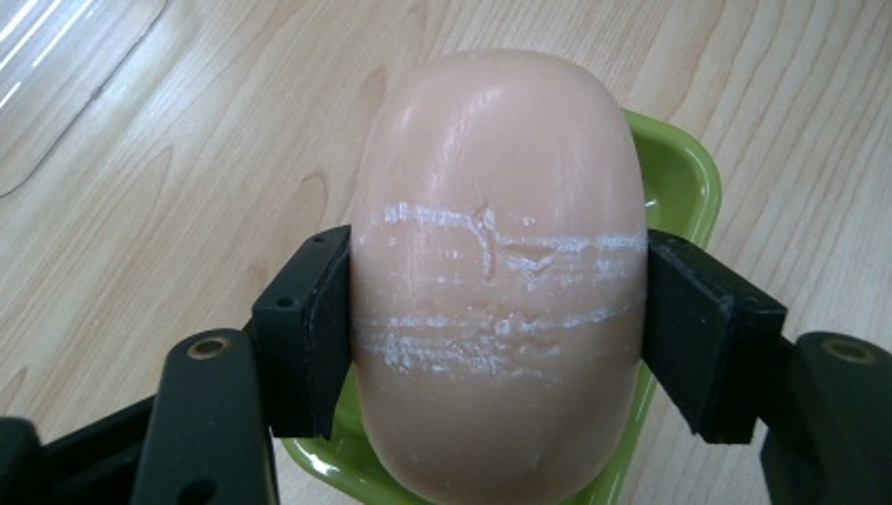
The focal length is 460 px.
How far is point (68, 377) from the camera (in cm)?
16.8
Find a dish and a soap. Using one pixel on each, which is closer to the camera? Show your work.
Dish: pixel (674, 179), depth: about 13.4 cm
Soap: pixel (497, 274), depth: about 6.9 cm
Depths: 6.9 < 13.4
Closer: soap
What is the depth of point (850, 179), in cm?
15.9
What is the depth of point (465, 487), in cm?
7.6
